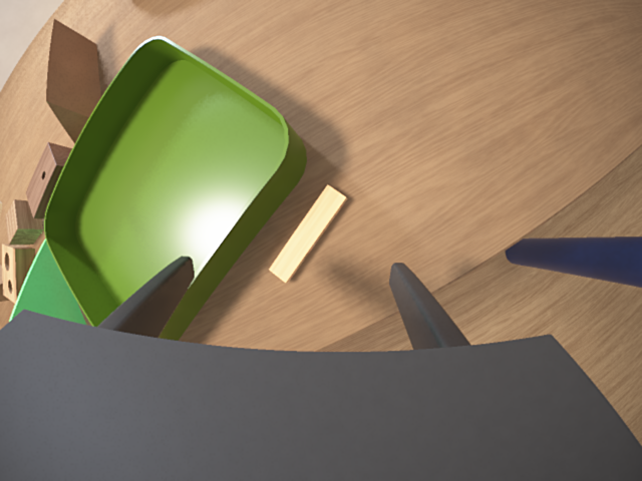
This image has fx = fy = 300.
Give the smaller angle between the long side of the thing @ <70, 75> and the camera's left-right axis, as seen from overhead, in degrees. about 63°
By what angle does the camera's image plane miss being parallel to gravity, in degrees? about 79°
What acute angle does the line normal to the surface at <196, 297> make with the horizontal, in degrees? about 0°
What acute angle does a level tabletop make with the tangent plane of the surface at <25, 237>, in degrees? about 90°
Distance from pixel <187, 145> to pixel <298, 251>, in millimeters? about 131mm
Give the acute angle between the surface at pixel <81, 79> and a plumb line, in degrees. about 0°
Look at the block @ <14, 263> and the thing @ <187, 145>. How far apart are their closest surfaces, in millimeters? about 125mm
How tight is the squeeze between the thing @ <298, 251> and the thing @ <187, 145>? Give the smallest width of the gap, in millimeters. about 20mm
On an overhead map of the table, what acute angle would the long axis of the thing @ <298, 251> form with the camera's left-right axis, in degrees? about 54°
